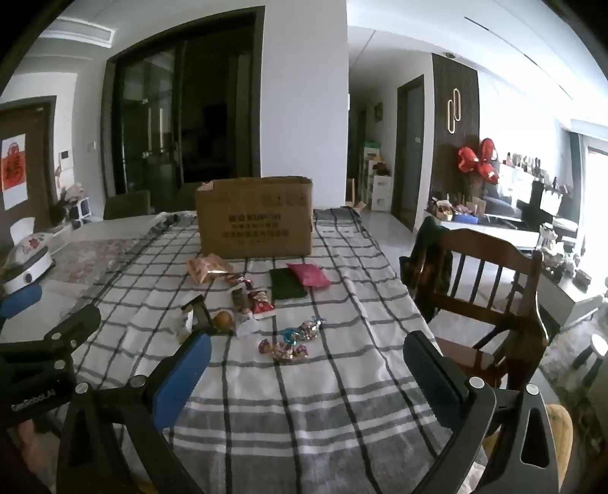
Is the separation between the spot at pixel (261, 247) and the camera under 8 inches? No
The spot at pixel (301, 179) or the spot at pixel (387, 297), farther from camera? The spot at pixel (301, 179)
Which would the camera see as farther away: the spot at pixel (355, 158) or the spot at pixel (402, 149)? The spot at pixel (355, 158)
In three-dimensional space, how far apart are the spot at pixel (387, 297) and the spot at pixel (301, 179)? Measure in inches. 13.5 inches
Measure how much further back the spot at pixel (380, 213) is relative to the spot at pixel (178, 374). Measure in inches. 136.3 inches
Judging from the image, how far is the spot at pixel (178, 374) from the spot at pixel (402, 149)? Measure in inches. 148.7 inches
